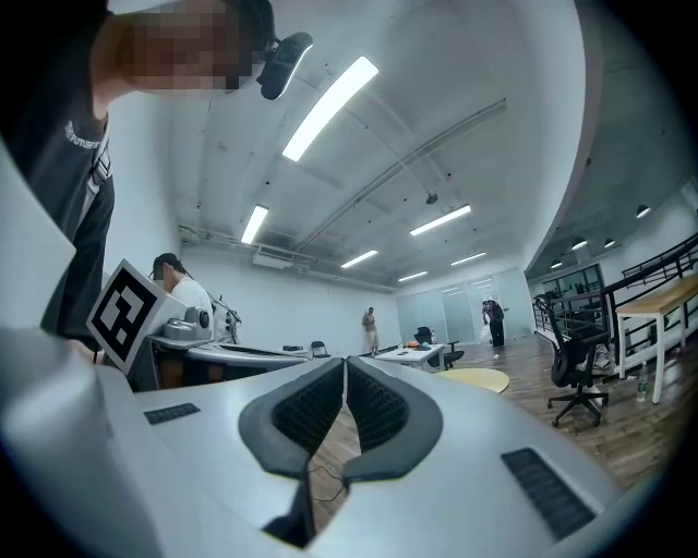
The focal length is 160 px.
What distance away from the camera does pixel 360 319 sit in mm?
6170

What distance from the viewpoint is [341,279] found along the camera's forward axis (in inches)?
217.20

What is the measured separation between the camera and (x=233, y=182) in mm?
2205

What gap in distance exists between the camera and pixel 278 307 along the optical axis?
433.7 cm

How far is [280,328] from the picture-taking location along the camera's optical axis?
13.786ft

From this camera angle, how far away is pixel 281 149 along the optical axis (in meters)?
1.889

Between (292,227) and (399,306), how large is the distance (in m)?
6.104

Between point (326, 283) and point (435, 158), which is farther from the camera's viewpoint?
point (326, 283)

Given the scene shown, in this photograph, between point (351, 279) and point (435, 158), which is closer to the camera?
point (435, 158)

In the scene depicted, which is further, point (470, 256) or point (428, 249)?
point (428, 249)

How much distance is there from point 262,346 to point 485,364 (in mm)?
5210

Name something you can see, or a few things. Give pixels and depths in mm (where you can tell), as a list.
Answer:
- yellow table (476, 378): 821 mm
- black office chair (578, 376)

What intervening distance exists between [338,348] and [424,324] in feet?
12.760

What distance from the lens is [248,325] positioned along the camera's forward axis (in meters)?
3.669

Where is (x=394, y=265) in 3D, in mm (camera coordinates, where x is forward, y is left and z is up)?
(7319, -2118, 444)

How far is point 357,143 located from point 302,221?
2089 mm

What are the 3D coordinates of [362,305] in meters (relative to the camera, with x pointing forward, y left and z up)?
(6.452, -0.595, -1.216)

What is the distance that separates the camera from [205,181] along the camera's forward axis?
79.10 inches
